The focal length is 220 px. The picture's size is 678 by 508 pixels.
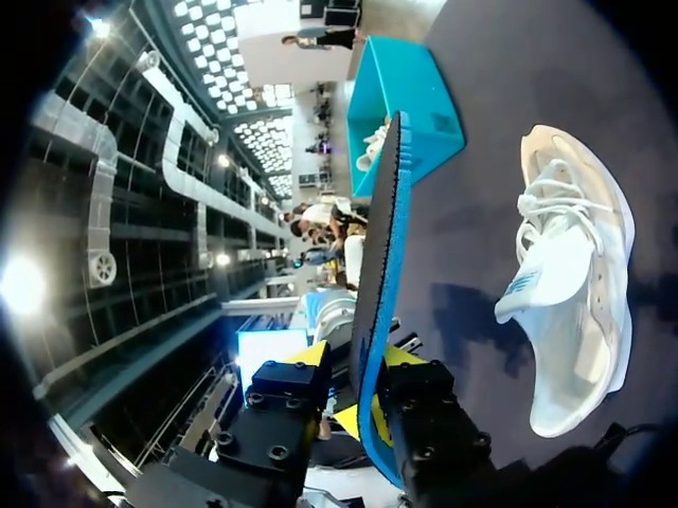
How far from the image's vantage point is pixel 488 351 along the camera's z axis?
1.008 feet

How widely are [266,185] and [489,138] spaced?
852.3 centimetres

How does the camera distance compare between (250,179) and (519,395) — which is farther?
(250,179)

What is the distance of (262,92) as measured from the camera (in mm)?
4994

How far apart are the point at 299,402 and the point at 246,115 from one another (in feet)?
27.661

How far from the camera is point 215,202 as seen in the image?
597.4 centimetres

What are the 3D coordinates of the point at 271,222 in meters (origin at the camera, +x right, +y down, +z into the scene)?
(-3.051, -1.394, 7.826)

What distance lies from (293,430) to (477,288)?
1.233 ft

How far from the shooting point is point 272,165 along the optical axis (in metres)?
7.271

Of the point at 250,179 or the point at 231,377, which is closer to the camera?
the point at 231,377

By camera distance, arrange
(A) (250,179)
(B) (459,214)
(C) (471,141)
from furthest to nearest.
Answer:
(A) (250,179) → (B) (459,214) → (C) (471,141)

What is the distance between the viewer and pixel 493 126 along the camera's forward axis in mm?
242

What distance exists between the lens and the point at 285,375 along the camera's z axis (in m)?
0.075

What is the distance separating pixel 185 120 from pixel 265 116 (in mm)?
2781

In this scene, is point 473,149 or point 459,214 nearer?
point 473,149

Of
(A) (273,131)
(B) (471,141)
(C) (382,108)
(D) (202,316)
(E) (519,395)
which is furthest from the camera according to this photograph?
(A) (273,131)

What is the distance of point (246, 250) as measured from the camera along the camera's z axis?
745.7 cm

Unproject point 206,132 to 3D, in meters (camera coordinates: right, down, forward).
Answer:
(-4.639, -4.007, 5.008)

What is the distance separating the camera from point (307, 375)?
0.077 meters

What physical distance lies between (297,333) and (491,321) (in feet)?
5.702

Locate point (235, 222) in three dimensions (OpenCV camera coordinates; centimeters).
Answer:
(-423.7, -134.6, 713.6)

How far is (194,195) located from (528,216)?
274.46 inches

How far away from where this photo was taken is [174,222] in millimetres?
4457
